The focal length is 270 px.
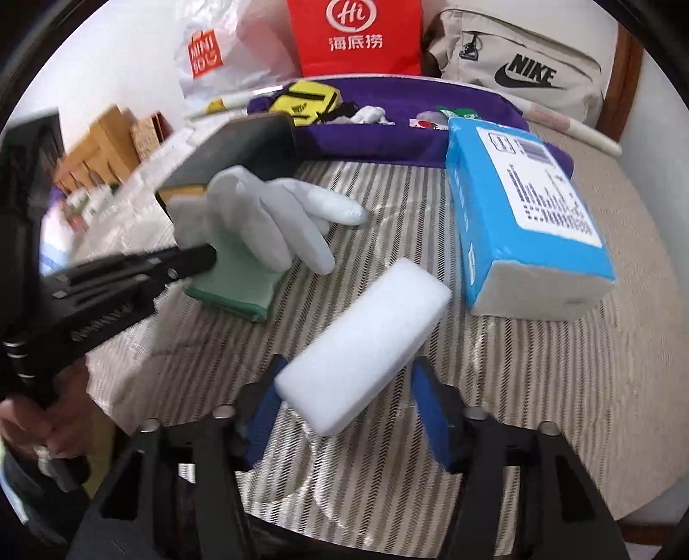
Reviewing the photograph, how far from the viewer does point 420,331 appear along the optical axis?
9.8cm

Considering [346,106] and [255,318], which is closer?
[255,318]

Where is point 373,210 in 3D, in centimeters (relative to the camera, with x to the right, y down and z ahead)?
(1.9, -6.4, 20.2)

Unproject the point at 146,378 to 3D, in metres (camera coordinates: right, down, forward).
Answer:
(-0.153, 0.065, 0.148)

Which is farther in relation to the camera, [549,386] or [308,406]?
[549,386]

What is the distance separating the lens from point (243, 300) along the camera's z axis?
16.1 centimetres

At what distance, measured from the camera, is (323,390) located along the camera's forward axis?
0.293 ft

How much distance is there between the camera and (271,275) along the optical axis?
17.1cm

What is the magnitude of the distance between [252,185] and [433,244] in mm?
126

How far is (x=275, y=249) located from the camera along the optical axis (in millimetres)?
159

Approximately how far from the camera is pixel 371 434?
0.408 feet

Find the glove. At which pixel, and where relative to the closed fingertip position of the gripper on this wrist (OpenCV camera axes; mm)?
(258, 216), offset (-55, -81, 18)

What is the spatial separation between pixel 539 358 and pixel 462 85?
1.282 ft

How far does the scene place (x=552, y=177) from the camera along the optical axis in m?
0.126

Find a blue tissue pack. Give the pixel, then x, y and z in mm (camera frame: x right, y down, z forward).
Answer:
(516, 207), at (86, -43, 112)

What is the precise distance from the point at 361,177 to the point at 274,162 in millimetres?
80

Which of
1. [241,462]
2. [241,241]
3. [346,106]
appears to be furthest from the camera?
[346,106]

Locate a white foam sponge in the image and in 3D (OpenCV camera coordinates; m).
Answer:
[366, 345], at (0.006, 0.020, 0.096)

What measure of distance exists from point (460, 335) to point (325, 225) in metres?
0.120

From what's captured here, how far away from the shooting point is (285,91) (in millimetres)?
259
